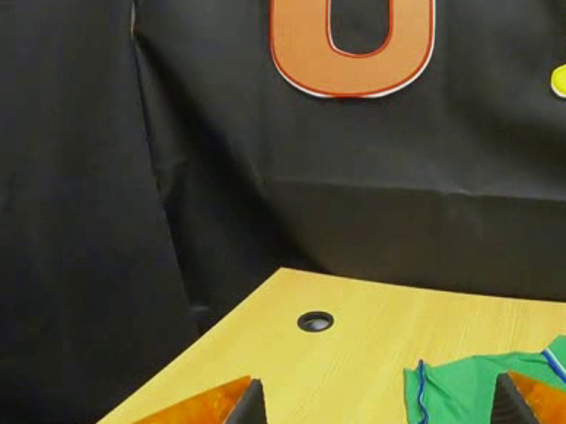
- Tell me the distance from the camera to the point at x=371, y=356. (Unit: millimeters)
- I'd estimate 572 millimeters.
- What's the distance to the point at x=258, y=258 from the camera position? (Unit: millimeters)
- 884 millimeters, roughly.
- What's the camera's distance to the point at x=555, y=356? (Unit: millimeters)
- Its depth is about 486 millimeters.
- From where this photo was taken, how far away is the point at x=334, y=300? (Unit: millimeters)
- The point at x=334, y=300 sits about 715 millimeters away.
